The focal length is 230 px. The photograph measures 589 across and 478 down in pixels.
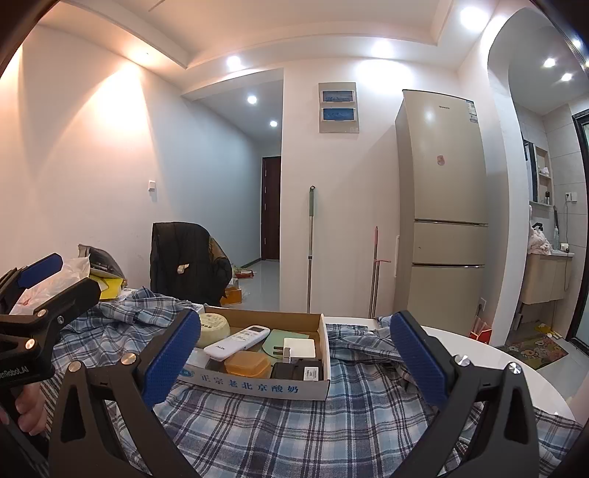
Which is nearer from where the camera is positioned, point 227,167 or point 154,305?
point 154,305

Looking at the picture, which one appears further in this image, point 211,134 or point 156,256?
point 211,134

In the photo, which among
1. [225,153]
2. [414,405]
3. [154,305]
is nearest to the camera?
[414,405]

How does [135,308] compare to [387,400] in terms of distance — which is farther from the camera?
[135,308]

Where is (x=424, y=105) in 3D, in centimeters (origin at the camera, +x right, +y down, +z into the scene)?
(79.2, -84.8, 100.3)

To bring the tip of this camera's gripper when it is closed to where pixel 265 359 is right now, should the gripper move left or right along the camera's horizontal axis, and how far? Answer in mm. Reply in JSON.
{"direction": "left", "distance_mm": 38}

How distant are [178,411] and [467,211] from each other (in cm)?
147.7

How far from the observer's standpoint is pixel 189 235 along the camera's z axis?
4.998 feet

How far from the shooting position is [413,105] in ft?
3.37

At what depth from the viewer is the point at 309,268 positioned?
1790mm

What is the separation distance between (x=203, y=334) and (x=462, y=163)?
1.46 m

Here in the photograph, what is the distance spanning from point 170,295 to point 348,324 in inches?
58.73

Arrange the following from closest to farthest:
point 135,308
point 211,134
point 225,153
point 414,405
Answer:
1. point 414,405
2. point 135,308
3. point 211,134
4. point 225,153

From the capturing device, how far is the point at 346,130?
1618mm

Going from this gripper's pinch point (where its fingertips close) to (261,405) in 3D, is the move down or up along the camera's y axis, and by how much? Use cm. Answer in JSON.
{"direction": "down", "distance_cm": 15.9}

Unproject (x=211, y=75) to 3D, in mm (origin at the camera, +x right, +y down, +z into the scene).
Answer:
(-875, -1813, 1785)

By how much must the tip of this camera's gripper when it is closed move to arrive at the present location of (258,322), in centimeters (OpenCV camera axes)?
(-7.0, 11.3, 28.9)

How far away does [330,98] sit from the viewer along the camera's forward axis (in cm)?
160.8

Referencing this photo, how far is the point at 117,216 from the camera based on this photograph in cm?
148.9

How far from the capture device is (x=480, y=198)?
98.6cm

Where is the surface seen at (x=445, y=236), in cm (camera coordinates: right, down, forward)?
(87.2, -5.0, 108.5)

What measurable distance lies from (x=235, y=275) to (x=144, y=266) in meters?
1.65

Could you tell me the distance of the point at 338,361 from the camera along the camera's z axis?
1.059 ft

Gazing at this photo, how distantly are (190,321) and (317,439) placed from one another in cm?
20.3

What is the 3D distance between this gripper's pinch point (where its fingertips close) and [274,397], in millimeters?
192

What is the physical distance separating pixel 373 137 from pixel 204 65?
177.9cm

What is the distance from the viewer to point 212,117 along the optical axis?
2.72m
